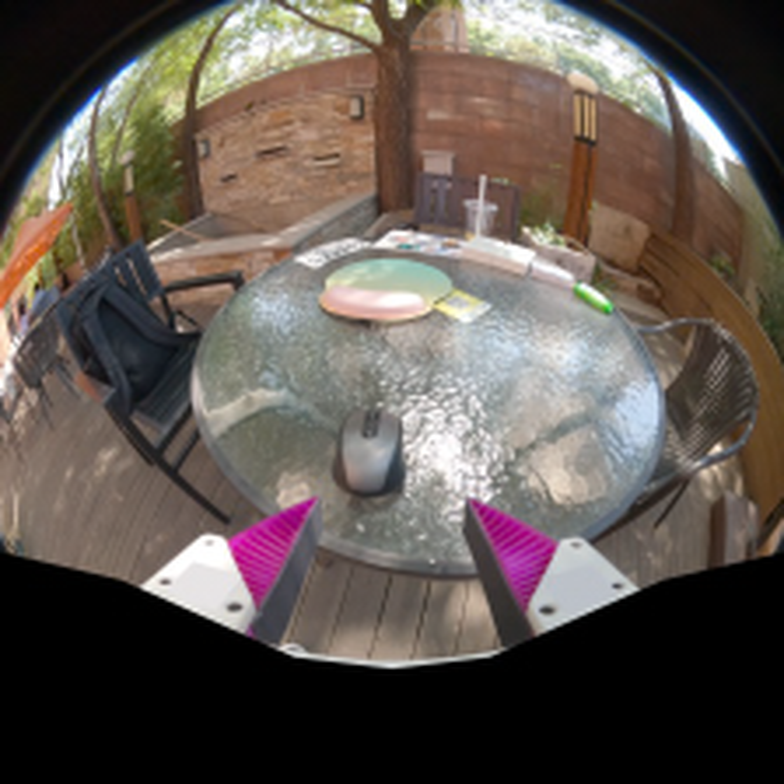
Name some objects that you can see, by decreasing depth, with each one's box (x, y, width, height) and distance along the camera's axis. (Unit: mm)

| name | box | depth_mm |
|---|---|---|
| clear plastic cup | [466, 200, 31, 38] | 660 |
| green marker | [574, 284, 38, 31] | 510 |
| yellow paper packet | [434, 290, 56, 32] | 472 |
| gray computer mouse | [332, 410, 74, 87] | 242 |

